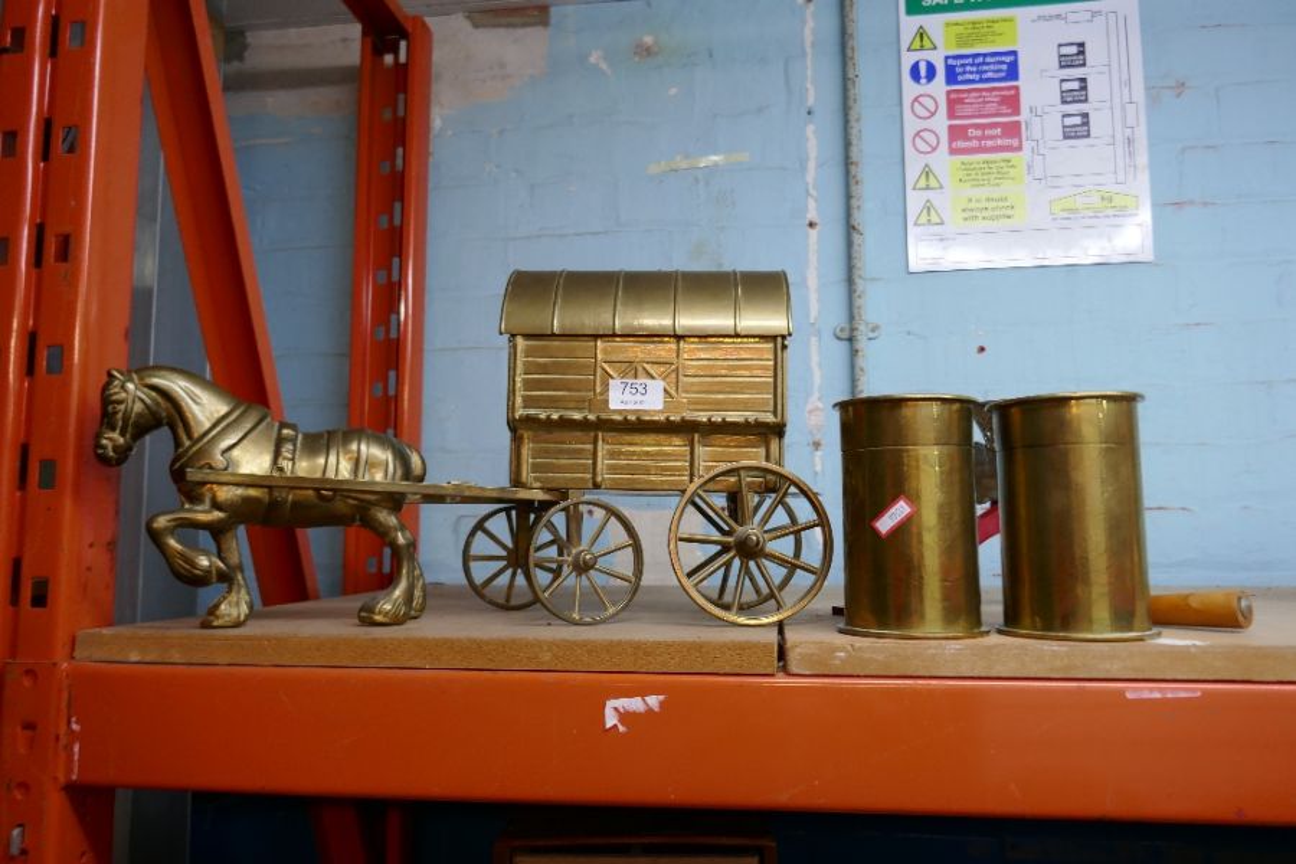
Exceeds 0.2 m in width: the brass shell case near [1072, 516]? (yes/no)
no
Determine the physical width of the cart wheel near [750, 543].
0.122 m
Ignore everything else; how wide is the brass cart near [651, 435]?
0.265 m
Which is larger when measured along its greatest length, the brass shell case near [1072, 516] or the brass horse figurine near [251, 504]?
the brass horse figurine
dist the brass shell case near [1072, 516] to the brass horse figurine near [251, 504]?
0.543 m
